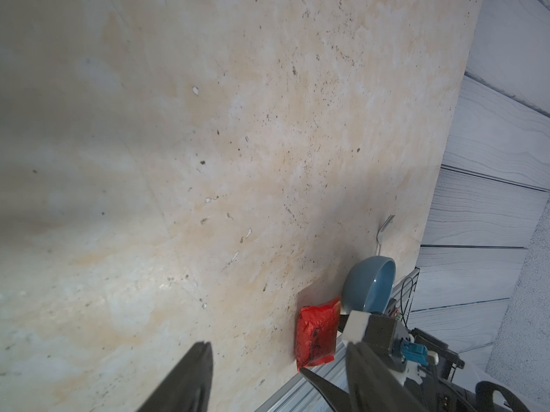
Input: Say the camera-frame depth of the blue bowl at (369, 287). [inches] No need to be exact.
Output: 12 in
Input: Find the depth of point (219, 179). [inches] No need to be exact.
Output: 6 in
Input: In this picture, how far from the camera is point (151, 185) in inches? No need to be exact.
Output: 5 in
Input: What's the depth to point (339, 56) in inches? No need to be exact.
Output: 9 in
